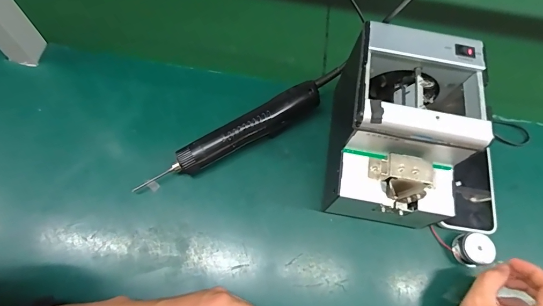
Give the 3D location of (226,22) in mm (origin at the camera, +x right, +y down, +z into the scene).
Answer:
(-75, -215, 545)

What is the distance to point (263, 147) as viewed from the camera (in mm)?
446

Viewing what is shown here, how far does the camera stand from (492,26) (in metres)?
0.565

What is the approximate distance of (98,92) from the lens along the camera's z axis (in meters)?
0.463

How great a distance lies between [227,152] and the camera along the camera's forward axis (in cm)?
42.0

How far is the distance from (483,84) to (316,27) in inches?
11.18

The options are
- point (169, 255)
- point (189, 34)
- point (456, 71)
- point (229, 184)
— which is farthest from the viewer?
point (189, 34)

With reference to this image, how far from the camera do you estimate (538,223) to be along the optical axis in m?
0.436

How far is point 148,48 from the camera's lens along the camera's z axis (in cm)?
52.1

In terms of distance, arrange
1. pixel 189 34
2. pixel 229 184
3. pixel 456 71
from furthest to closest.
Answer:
pixel 189 34 > pixel 229 184 > pixel 456 71

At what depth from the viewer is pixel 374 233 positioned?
0.415 metres

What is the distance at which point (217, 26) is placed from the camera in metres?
0.541

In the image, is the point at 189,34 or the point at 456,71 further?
the point at 189,34

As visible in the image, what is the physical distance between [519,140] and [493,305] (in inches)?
10.29

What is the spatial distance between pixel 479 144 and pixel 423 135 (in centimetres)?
5.4

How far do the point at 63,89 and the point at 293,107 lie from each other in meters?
0.319

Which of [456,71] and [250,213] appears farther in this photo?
[250,213]

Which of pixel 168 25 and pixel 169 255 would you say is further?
pixel 168 25

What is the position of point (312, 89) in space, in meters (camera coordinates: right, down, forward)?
(0.052, -0.082, 0.426)

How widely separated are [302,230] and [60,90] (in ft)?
1.244

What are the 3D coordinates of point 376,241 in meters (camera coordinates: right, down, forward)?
(0.132, 0.111, 0.414)

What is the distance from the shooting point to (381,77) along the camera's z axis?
37.7 centimetres

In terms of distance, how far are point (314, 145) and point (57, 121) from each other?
348 millimetres
